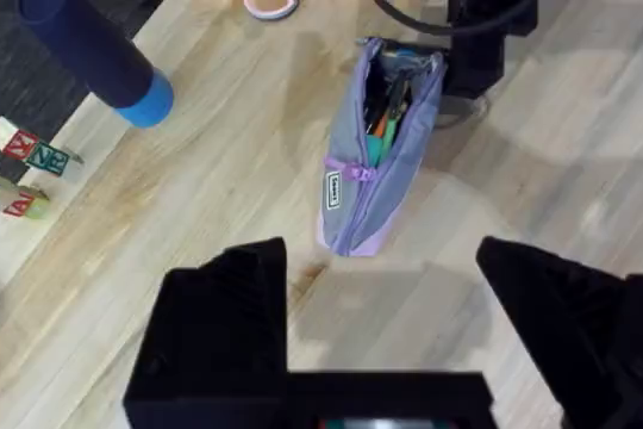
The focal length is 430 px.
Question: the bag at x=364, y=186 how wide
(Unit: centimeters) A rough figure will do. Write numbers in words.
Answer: nine centimetres

